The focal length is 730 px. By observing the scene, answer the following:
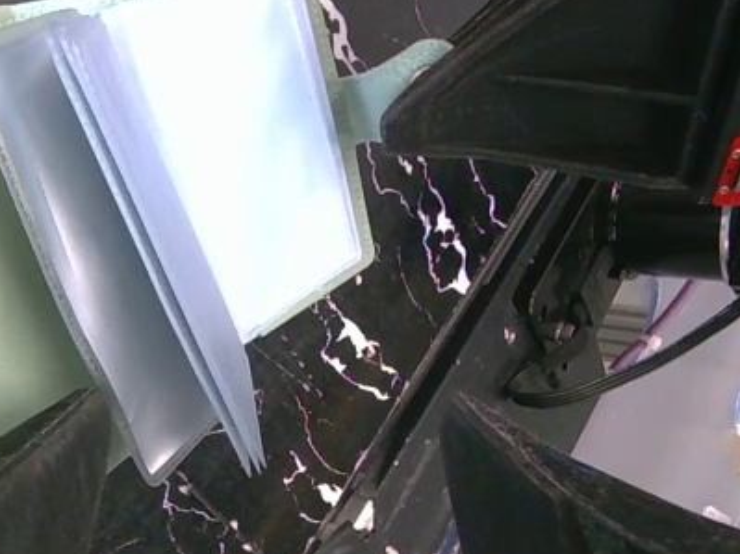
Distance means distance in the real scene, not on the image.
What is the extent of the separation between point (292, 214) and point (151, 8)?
6.9 cm

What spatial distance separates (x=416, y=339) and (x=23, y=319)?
164 millimetres

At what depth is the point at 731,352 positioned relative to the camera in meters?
0.638

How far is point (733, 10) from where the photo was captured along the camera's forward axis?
16.7 cm

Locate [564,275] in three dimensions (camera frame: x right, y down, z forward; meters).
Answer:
(0.095, 0.000, 0.372)

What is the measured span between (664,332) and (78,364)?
16.13 inches

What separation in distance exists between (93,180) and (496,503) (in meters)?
0.100

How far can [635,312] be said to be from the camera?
1.508ft

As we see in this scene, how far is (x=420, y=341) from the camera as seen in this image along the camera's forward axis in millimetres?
291

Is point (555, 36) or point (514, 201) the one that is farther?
point (514, 201)

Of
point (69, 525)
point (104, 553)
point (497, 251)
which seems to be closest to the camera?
point (69, 525)

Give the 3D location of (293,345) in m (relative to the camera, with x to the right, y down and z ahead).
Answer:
(-0.025, 0.023, 0.236)

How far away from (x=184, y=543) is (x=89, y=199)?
0.374 ft

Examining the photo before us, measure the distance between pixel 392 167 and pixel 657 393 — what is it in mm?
326

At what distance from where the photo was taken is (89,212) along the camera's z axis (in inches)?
5.73

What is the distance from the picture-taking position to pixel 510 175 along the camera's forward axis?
333mm

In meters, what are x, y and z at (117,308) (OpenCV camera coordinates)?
(-0.055, 0.007, 0.152)

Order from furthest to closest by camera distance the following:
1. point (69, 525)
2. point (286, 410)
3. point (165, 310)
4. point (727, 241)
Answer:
point (727, 241)
point (286, 410)
point (165, 310)
point (69, 525)

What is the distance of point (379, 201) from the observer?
0.263 meters

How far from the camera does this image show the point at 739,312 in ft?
1.147

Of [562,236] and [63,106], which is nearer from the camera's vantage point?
[63,106]

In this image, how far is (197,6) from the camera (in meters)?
0.185

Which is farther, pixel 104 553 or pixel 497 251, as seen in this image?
pixel 497 251
